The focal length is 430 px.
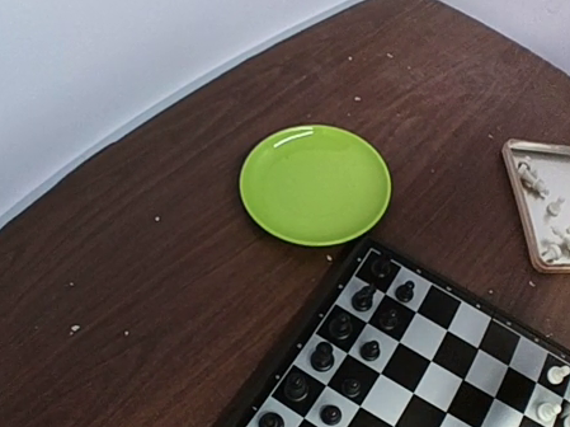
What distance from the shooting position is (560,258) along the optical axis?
38.2 cm

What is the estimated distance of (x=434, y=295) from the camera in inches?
13.96

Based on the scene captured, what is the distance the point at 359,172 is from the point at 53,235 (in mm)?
336

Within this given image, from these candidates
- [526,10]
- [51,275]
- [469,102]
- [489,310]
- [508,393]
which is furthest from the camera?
[526,10]

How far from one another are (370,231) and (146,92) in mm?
331

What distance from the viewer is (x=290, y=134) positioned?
0.46 metres

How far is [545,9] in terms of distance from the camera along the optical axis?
0.57 meters

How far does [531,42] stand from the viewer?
0.63 meters

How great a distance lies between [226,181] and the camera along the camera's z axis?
44.9 cm

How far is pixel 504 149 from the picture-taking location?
458 millimetres

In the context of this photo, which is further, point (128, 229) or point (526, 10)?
point (526, 10)

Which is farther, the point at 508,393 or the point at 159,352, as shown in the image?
the point at 159,352

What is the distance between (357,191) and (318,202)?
4.3cm

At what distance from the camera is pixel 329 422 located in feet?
0.97

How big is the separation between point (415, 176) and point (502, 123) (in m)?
0.16

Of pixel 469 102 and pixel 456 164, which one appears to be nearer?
pixel 456 164

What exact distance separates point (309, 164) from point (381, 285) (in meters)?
0.15

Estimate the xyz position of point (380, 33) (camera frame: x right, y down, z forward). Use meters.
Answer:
(0.143, -0.274, 0.602)

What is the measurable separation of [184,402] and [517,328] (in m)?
0.30

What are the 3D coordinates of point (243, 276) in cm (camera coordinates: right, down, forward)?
(-3.8, 5.7, 38.8)

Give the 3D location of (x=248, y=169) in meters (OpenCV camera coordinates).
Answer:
(-0.038, -0.045, 0.435)

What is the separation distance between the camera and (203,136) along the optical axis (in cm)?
48.7

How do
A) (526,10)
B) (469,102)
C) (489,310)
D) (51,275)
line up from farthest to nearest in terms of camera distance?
(526,10), (469,102), (51,275), (489,310)
